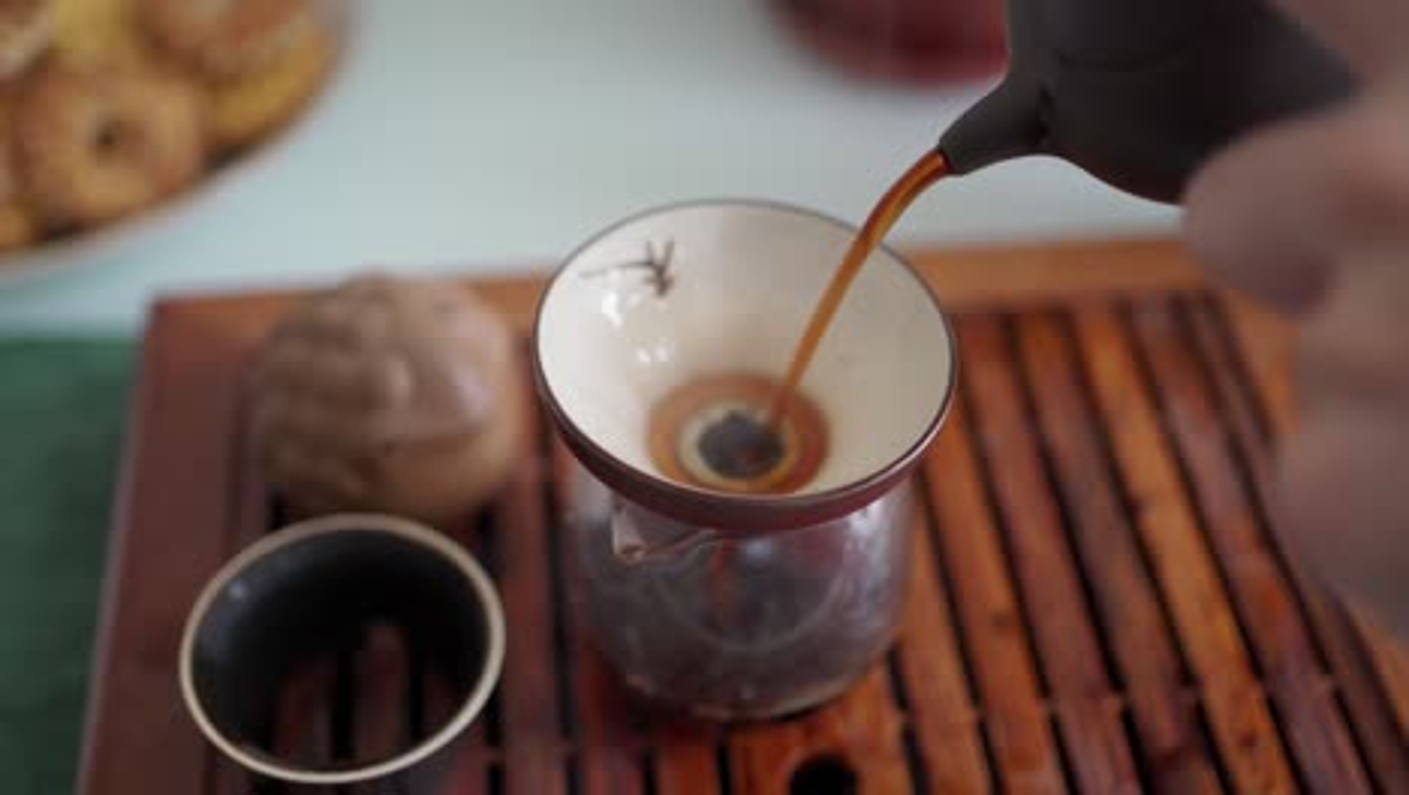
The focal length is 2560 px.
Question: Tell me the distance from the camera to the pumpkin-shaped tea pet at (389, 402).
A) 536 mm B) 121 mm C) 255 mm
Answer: A

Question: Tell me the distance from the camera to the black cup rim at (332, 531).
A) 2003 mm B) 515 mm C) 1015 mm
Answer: B

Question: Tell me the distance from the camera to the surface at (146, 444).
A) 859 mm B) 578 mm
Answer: B

